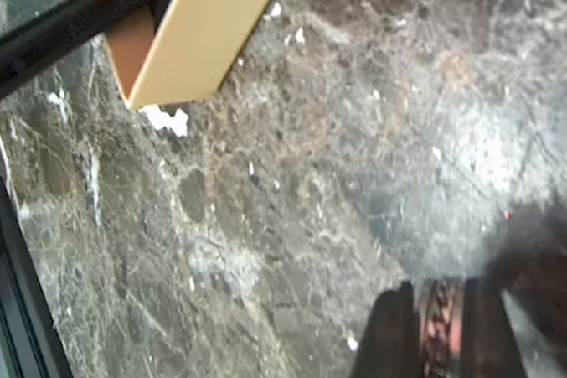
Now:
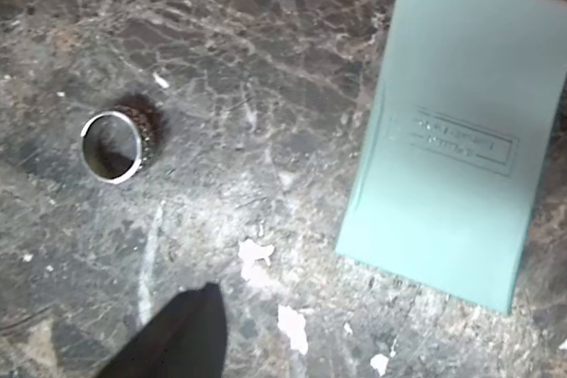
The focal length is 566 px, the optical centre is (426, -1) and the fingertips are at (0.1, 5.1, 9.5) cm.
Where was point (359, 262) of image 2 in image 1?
out of view
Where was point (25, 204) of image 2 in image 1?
[363, 273]
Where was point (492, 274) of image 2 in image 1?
out of view
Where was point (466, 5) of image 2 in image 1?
out of view
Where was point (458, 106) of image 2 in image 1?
out of view
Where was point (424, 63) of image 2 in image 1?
out of view
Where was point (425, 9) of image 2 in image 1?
out of view
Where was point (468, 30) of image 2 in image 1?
out of view
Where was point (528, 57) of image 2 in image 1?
out of view
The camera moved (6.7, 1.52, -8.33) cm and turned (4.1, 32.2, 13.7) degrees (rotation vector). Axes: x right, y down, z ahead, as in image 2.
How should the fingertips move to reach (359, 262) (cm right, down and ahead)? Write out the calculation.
In image 1: out of view, so can't triangulate
Estimated depth ~ 15.7 cm
Right of the camera ~ -1.9 cm
Down from the camera ~ 6.8 cm
Offset = (right, down, depth) - fingertips = (-1.9, 6.8, 15.7) - (0.1, 5.1, 9.5) = (-2.0, 1.7, 6.2) cm
Between the fingers? no
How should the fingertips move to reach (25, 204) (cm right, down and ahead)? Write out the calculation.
In image 1: (363, 273)
Lens distortion: small
Corrected for the turn = (363, 273) rotated by (-4.1, -32.2, -13.7) degrees = (71, 450)
Disparity in y = 450 - 204 = 246 px
Pixels from centre = 450 - (-1) = 451 px
Depth = (focal length * move down - pixels from centre * move ahead) / disparity = (566 * 1.52 - 451 * (-8.33)) / 246 = (860.32 - (-3756.83)) / 246 = 4617.15 / 246 = 18.8 cm
Right of the camera ~ -13.4 cm
Down from the camera ~ 6.3 cm
Offset = (right, down, depth) - fingertips = (-13.4, 6.3, 18.8) - (0.1, 5.1, 9.5) = (-13.5, 1.2, 9.3) cm
Between the fingers? no
